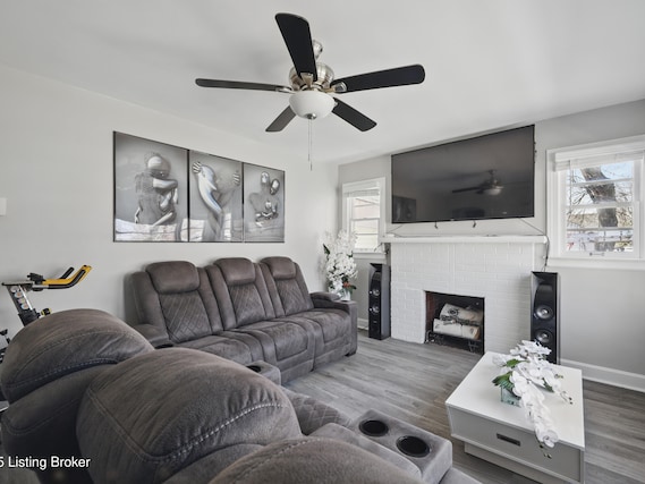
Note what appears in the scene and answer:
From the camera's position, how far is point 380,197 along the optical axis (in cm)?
460

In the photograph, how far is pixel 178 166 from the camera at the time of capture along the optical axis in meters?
3.16

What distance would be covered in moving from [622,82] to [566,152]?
0.73m

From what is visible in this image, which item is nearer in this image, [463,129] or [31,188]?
[31,188]

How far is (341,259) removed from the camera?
4.41 meters

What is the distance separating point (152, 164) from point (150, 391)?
2973 mm

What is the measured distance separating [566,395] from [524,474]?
55cm

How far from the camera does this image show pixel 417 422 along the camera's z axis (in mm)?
2243

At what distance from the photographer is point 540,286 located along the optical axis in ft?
9.73

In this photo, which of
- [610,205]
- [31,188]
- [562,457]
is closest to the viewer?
[562,457]

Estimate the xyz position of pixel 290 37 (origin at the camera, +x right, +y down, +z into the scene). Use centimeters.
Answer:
(-16, -101, 152)

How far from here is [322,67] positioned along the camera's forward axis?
195 cm

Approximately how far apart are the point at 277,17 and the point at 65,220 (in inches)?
93.0

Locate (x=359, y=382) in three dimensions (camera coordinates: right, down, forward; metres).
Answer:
(0.36, 1.33, 2.88)

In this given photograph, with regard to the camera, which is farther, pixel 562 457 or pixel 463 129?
pixel 463 129

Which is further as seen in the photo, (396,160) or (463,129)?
(396,160)

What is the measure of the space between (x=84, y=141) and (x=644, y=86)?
471 centimetres

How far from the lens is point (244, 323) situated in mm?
3206

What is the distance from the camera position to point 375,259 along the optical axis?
4.69 meters

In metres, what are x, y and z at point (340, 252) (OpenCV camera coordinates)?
(0.27, 0.15, 4.46)

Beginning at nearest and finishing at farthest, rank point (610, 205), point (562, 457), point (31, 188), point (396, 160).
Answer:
point (562, 457) < point (31, 188) < point (610, 205) < point (396, 160)

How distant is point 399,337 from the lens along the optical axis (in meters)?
4.18

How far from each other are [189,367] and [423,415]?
2.33m
